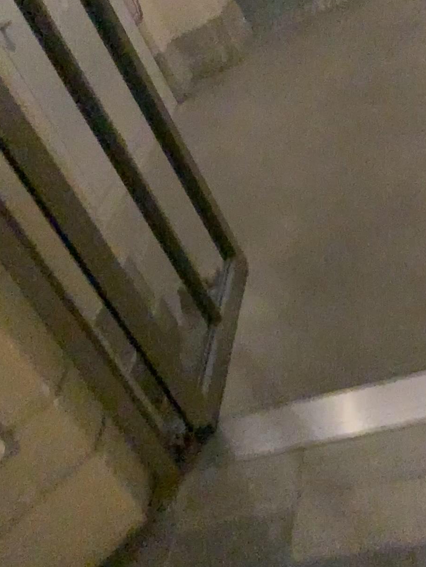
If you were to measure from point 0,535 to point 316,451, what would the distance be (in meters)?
0.72

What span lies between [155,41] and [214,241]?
9.19ft

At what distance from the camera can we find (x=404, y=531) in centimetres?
146

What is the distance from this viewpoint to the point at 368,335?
6.58 feet

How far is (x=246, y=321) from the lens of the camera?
7.67ft

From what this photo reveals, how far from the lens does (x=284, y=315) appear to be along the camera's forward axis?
228cm

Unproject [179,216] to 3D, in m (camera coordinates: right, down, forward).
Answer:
(-0.11, -0.23, 2.57)

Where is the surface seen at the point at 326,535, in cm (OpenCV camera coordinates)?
(23, 52, 154)

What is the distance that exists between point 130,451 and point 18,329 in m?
0.45

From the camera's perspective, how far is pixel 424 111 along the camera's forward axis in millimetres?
3049

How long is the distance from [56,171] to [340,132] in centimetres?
187

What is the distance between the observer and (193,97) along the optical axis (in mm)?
4719

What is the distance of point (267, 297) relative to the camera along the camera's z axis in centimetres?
241

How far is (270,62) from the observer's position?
4.70 m

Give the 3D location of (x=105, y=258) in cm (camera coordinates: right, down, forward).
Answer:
(-25, -6, 177)

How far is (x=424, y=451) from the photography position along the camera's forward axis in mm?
1596

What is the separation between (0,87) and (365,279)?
1191 mm

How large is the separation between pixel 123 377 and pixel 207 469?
1.08ft
